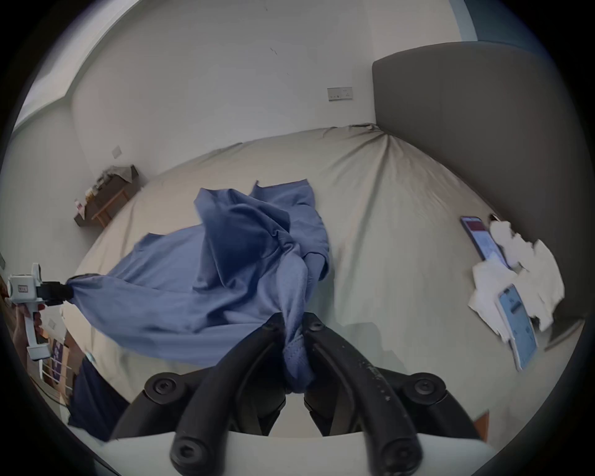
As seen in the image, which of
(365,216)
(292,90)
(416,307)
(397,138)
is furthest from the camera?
(292,90)

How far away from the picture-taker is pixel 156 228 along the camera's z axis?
514 mm

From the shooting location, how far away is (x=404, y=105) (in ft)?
1.99

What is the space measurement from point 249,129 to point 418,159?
1144 mm

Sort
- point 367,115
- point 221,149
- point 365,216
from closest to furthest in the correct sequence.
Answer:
point 365,216
point 367,115
point 221,149

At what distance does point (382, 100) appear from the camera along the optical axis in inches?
31.72

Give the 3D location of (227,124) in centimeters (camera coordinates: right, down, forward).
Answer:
(-53.6, -87.1, 108.9)

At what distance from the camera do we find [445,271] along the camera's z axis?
0.772 feet

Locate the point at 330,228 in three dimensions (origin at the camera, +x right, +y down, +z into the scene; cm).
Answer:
(6.8, -2.1, 36.1)

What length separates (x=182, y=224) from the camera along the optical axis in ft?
1.60

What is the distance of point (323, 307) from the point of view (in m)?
0.25

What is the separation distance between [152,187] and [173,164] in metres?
0.38

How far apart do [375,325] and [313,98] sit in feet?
4.42

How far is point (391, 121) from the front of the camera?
79.6 cm

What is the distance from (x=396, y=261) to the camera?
276mm

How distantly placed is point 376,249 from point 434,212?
0.664ft

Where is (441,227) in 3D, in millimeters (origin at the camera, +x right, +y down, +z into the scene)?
(315, -23, 302)

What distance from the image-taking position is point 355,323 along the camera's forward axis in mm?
221

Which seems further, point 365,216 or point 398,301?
point 365,216

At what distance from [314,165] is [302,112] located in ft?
2.56

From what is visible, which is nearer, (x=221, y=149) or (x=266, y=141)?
(x=266, y=141)

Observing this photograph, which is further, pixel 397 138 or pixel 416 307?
pixel 397 138

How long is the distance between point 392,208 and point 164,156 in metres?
1.80
